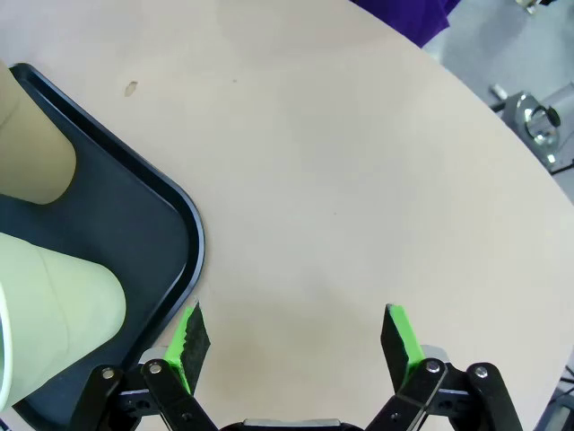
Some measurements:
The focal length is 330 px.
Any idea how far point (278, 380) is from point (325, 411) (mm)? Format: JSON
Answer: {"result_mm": 49}
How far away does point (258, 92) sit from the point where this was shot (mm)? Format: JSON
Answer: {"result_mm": 270}
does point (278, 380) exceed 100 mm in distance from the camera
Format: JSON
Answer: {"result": true}
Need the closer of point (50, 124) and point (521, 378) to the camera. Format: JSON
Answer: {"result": "point (50, 124)"}
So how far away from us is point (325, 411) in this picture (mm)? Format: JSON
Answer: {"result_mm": 235}
